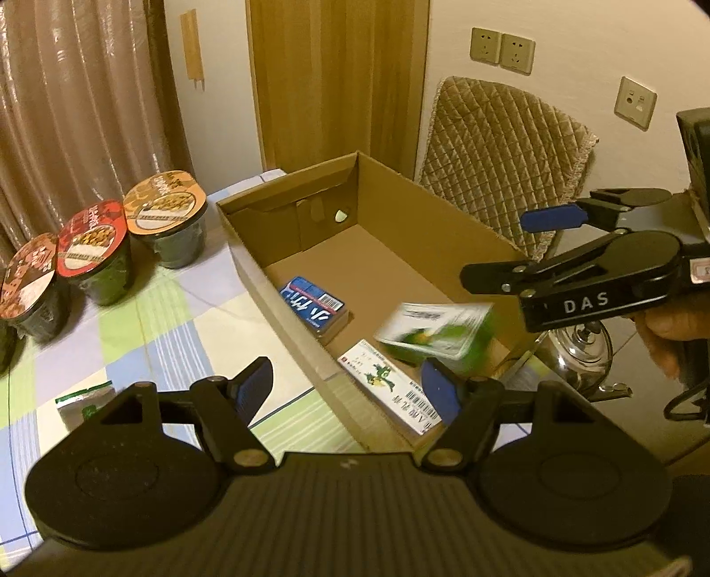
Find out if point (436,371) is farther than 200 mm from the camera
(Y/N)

N

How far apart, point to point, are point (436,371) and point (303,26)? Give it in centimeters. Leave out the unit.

55.2

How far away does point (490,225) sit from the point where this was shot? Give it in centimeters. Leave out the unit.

70.5

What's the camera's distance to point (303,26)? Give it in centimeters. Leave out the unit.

41.4

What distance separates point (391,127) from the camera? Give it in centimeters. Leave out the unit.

70.3

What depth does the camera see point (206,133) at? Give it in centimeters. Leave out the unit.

74.6

